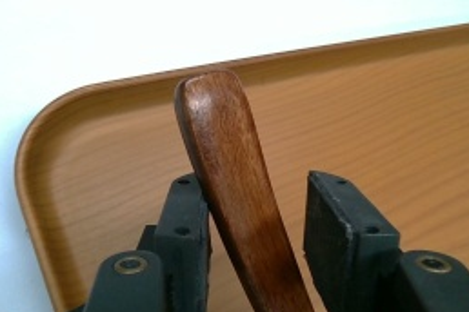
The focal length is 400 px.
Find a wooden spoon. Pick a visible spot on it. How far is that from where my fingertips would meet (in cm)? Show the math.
Where the fingertips would meet: pixel (267, 212), depth ≈ 11.2 cm
Wooden spoon: pixel (248, 233), depth ≈ 8.9 cm
Ahead = object depth − fingertip depth = 8.9 − 11.2 = -2.3 cm
Right of the fingertips ≈ -0.6 cm
Down from the fingertips ≈ 0.4 cm
Total distance = √(ahead² + right² + down²) = √((-2.3)² + (-0.6)² + 0.4²) = 2.4 cm
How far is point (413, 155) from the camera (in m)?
0.19
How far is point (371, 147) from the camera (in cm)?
18.0
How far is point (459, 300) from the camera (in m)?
0.06
